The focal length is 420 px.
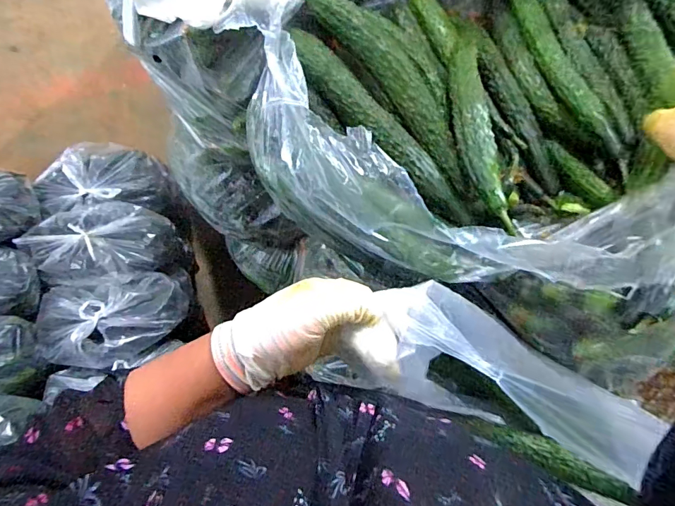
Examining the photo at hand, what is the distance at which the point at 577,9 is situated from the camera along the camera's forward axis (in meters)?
0.56

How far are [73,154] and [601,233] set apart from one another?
107.7cm

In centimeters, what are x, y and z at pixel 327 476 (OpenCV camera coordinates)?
(-0.7, 12.4, 23.7)

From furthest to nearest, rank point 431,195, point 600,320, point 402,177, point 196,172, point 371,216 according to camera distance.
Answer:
point 196,172, point 600,320, point 431,195, point 371,216, point 402,177

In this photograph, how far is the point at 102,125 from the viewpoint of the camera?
4.621 ft

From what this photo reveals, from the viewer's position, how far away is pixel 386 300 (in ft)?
1.10

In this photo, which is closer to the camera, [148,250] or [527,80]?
[527,80]

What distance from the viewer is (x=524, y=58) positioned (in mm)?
564

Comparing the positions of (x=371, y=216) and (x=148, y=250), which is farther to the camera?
(x=148, y=250)

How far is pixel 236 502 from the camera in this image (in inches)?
8.43

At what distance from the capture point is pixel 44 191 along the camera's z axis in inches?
36.97

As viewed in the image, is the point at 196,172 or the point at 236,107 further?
the point at 196,172

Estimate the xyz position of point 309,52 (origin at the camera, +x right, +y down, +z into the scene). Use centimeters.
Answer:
(-3.5, -22.9, 48.1)

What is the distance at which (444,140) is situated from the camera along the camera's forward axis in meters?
0.49

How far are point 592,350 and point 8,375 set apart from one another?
1.01 meters

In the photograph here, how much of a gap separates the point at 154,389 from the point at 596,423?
35.4 cm

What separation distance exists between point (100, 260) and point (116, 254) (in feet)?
0.13

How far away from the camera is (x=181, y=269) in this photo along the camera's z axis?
1.07 meters

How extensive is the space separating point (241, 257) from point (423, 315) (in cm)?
62.0

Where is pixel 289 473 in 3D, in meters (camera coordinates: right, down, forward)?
(-0.028, 0.124, 0.237)

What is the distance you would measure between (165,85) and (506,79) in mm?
469

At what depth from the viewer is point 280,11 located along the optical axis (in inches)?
16.49

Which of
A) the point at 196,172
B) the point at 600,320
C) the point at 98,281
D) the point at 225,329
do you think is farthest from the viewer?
the point at 98,281
